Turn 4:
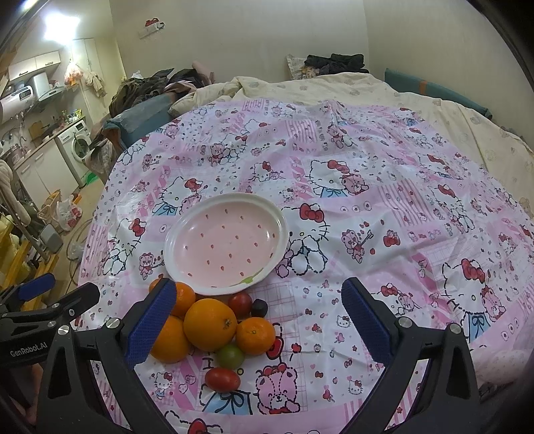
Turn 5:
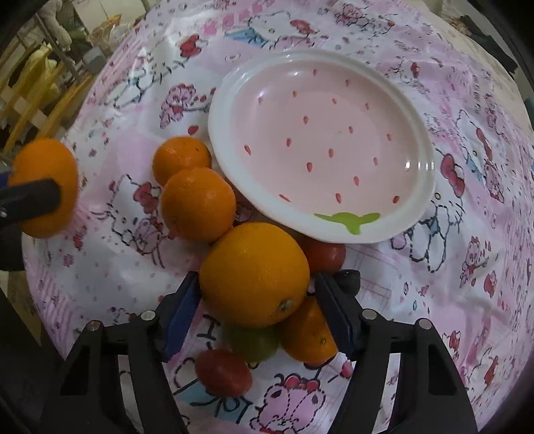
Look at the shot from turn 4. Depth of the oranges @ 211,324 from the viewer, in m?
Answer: 0.193
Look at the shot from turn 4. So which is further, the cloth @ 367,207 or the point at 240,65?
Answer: point at 240,65
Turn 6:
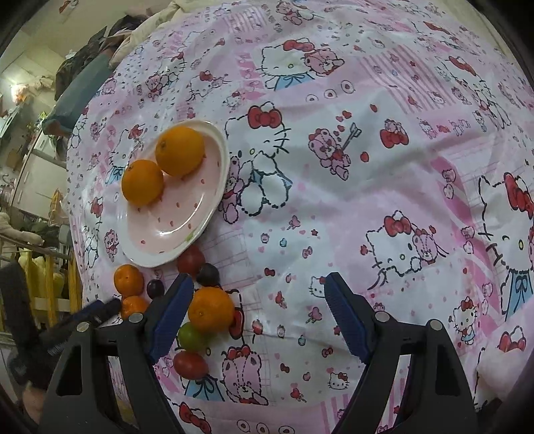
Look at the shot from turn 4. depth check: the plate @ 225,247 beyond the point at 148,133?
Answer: nope
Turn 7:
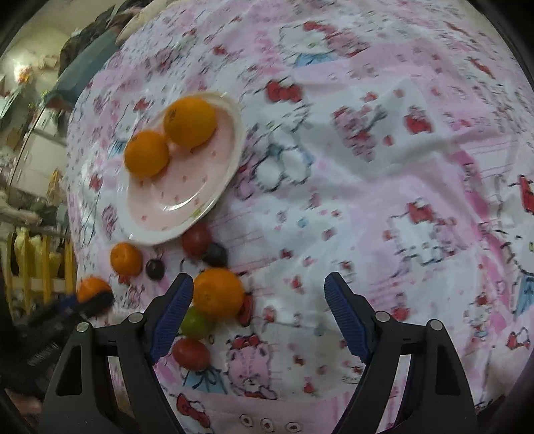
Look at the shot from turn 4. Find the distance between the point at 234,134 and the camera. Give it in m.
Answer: 0.550
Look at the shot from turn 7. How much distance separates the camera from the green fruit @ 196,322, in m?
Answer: 0.156
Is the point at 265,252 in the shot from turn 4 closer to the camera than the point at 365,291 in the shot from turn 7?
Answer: nope
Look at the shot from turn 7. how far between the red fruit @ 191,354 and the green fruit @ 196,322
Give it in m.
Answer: 0.030
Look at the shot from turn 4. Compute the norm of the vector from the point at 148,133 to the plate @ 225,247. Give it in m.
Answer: 0.520
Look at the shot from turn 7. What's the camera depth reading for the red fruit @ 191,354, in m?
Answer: 0.143
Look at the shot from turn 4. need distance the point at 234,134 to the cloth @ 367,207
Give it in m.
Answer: 0.411
